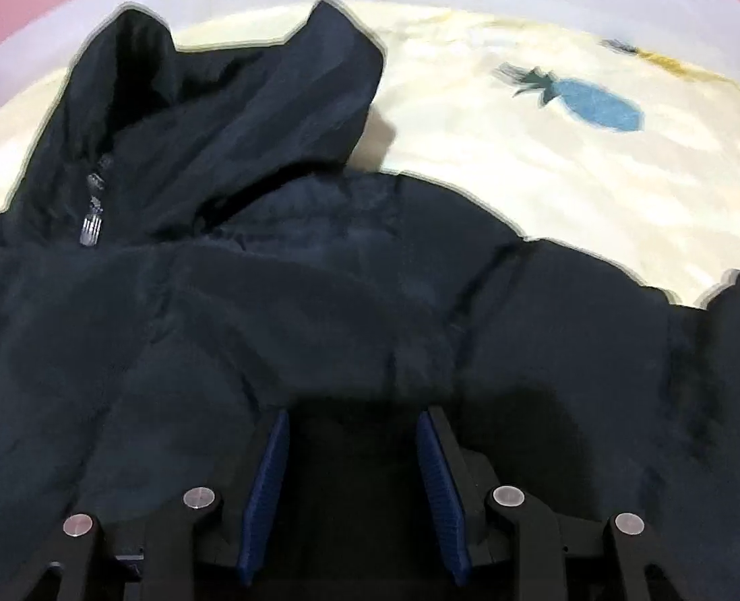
Give me the range from the camera to point (631, 352). Round it. Answer in a sentence.
The depth is 14 centimetres.
If I'm looking through this camera, how far away is the dark hooded jacket seen at (193, 335)? Round it. Tell me briefly.
About 15 centimetres from the camera.
Calculate the distance from the dark hooded jacket seen at (193, 335) to point (351, 511). Round it. Tell me briefly.
approx 9 centimetres
For point (549, 42) and point (646, 249), whose distance to the camera is larger? Answer in a sentence.
Point (549, 42), it's more distant.
How far is point (351, 511) from where the picture was taken? Round it. Answer in a sentence.
Point (351, 511) sits about 11 centimetres away.
distance from point (654, 133) to point (455, 228)? Round it. Answer in a sentence.
My estimate is 33 centimetres.
Is point (654, 133) nearer to the camera than point (319, 187), or the other way round? Answer in a sentence.
Point (319, 187) sits closer.
